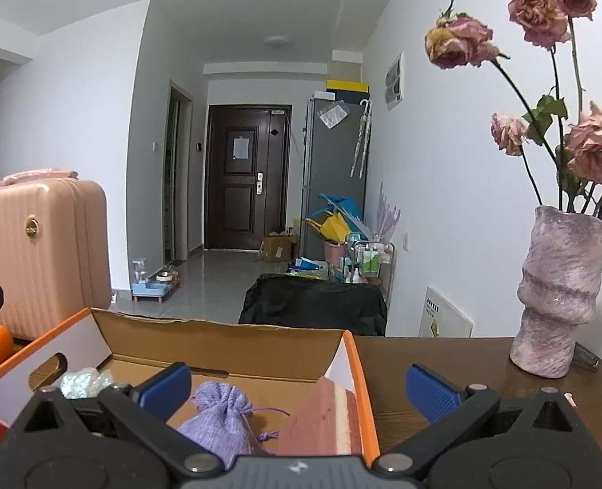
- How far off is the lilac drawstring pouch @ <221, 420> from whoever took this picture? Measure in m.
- ~0.226 metres
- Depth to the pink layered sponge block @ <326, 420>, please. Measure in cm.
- ~19.6 centimetres
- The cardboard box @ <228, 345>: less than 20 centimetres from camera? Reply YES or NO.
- NO
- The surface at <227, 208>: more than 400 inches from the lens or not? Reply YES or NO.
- NO
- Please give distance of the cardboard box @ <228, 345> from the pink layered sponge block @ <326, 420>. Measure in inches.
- ~7.5 inches
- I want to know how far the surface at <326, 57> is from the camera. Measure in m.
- ~3.759 metres
